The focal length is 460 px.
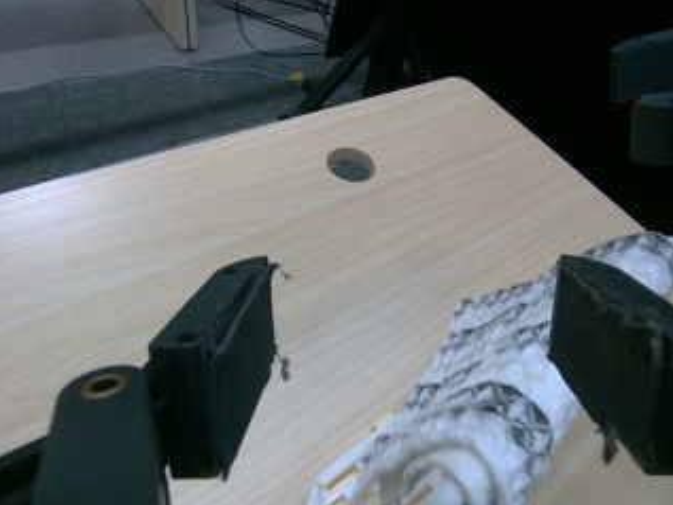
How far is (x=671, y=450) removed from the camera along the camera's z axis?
0.212ft

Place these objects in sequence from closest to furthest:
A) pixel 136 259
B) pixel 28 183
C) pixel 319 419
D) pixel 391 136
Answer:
pixel 319 419 < pixel 136 259 < pixel 391 136 < pixel 28 183

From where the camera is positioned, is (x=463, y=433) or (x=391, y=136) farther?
(x=391, y=136)

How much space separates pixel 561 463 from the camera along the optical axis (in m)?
0.313

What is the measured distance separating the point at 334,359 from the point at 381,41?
1284mm

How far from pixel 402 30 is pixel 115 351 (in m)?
1.295

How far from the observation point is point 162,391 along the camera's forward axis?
0.070m

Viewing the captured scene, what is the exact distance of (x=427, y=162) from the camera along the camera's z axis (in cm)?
48.5

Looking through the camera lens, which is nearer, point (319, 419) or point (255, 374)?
point (255, 374)

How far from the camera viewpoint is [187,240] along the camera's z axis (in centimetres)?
37.5

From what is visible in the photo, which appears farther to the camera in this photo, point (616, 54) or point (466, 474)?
point (616, 54)

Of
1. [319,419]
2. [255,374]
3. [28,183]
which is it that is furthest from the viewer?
[28,183]

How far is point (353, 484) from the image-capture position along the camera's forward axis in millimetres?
274

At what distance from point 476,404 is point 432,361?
0.188 m

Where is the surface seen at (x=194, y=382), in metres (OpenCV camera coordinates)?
(-0.021, 0.019, 0.069)

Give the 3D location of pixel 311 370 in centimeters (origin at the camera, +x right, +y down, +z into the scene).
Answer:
(-1.7, 8.3, 32.6)

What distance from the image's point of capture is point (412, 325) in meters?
0.360

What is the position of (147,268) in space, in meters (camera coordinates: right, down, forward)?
(-0.139, 0.012, 0.354)

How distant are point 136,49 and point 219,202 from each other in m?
1.396

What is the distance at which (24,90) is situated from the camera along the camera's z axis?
134.0 centimetres

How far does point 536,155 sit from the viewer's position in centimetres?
52.5

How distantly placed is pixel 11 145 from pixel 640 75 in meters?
1.418

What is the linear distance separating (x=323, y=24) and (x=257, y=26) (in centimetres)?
27.1
